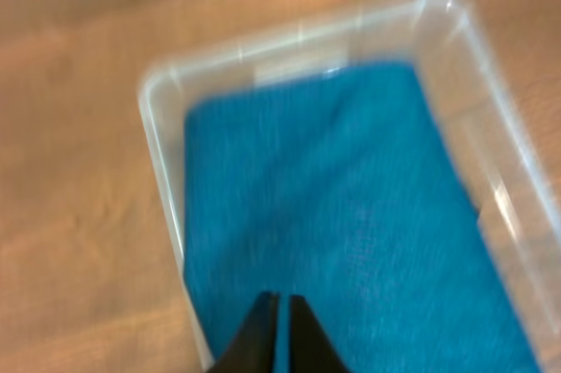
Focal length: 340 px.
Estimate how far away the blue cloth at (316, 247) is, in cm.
25.1
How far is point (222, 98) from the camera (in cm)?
29.2
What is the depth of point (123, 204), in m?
0.39
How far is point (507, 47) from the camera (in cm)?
41.8
